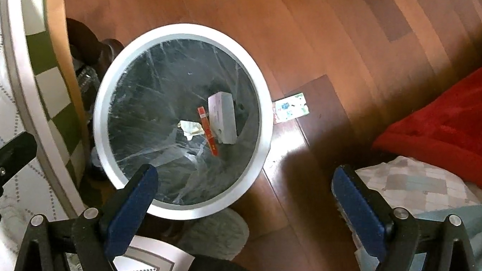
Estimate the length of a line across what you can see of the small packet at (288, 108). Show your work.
Physical size ~ 5.2 cm
Edges: (285, 97), (292, 119)
Size in the image = sqrt((292 - 285)**2 + (119 - 97)**2) = 23 px
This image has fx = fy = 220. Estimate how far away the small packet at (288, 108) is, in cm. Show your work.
Depth = focal length * physical size / size in the image = 220 * 5.2 / 23 = 49.7 cm
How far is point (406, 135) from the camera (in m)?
0.309
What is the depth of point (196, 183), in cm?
32.3
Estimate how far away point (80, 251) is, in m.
0.043
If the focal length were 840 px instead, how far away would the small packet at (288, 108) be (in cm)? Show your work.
Depth = focal length * physical size / size in the image = 840 * 5.2 / 23 = 189.9 cm
